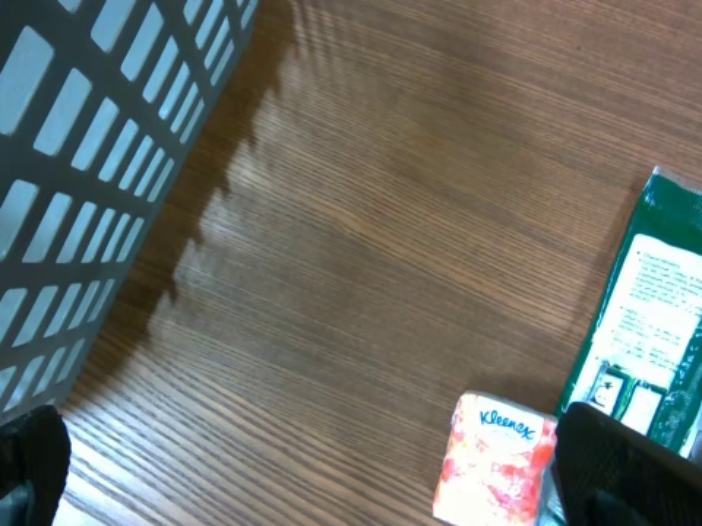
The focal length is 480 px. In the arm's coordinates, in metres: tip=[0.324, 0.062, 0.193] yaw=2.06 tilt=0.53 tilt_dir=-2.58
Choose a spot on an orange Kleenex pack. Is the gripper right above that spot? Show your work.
Orange Kleenex pack: at (497, 460)
Spot straight below the gripper: (329, 342)
Error right in the picture ≈ 0.094 m
Error up in the picture ≈ -0.062 m
Picture right, in the arm's axes = (cos(yaw), sin(yaw)) = (cos(2.06), sin(2.06)) = (-0.470, 0.883)
Picture up, in the arm's axes = (-sin(yaw), cos(yaw)) = (-0.883, -0.470)
Move = error right · picture right + error up · picture up = 0.094 · (-0.470, 0.883) + (-0.062) · (-0.883, -0.470) = (0.011, 0.112) m
Goal = tip + move = (0.324, 0.062) + (0.011, 0.112) = (0.335, 0.174) m
Length of the move = √(0.011² + 0.112²) = 0.113 m
Lined up (within 0.02 m)? 0.113 ≥ 0.02, so no
